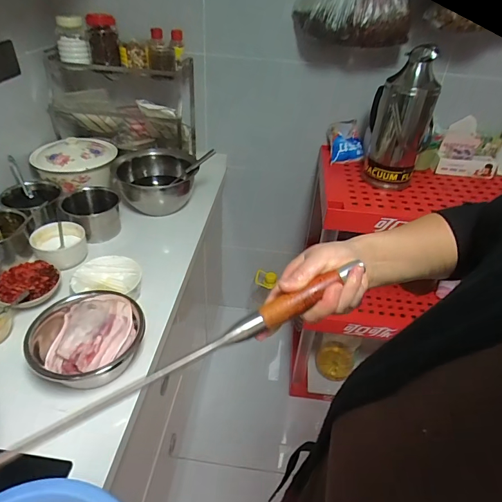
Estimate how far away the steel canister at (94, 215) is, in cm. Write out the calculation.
Endpoints: (60, 209), (119, 209)
Actual size ≈ 17.2 cm
Apparent size = 119 − 60 = 59 px
Focal length ≈ 380 px
Distance from the camera = focal length × actual size ÷ apparent size = 380 × 17.2 ÷ 59 = 110.8 cm
